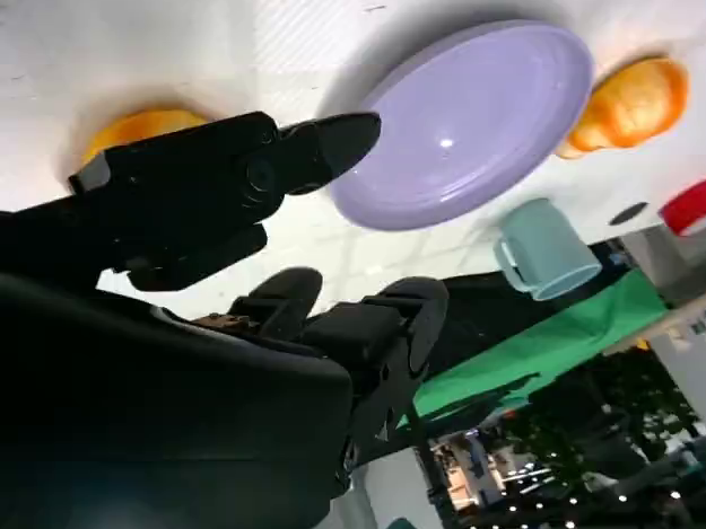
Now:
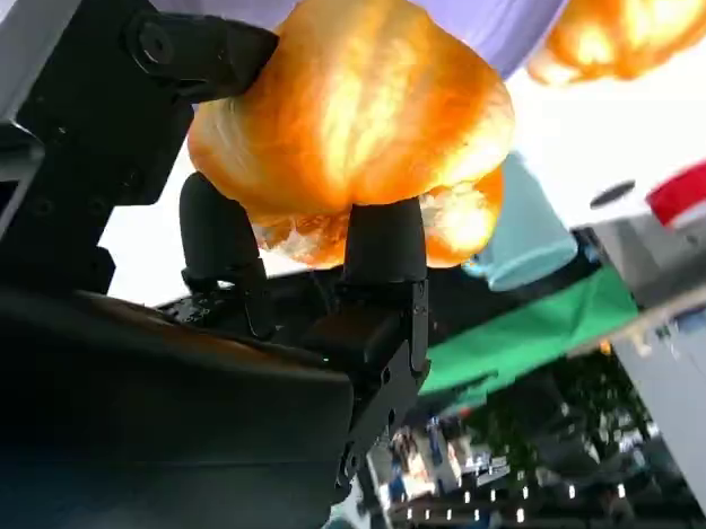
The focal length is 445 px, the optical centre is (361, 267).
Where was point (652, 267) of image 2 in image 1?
[681, 265]
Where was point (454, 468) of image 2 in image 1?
[496, 478]
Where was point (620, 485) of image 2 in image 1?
[674, 491]
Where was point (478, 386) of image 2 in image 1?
[519, 388]
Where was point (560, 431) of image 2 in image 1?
[604, 431]
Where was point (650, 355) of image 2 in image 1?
[688, 349]
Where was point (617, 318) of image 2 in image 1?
[648, 317]
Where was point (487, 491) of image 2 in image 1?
[533, 501]
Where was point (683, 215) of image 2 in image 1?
[693, 226]
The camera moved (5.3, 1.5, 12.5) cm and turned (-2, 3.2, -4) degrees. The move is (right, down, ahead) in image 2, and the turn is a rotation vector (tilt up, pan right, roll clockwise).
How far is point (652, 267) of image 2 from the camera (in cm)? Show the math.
Match in image 1: (681, 265)
Lens distortion: small
With the camera's turn undone = (681, 265) rotated by (2, -3.2, 4) degrees = (645, 270)
Parallax in x = 645 − 652 = -7 px, too small to triangulate
Estimated depth ≈ 203.7 cm
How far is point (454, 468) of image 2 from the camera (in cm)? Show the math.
Match in image 1: (496, 478)
Lens distortion: small
With the camera's turn undone = (496, 478) rotated by (2, -3.2, 4) degrees = (453, 464)
Parallax in y = 464 − 468 = -4 px, too small to triangulate
Estimated depth ≈ 447.9 cm
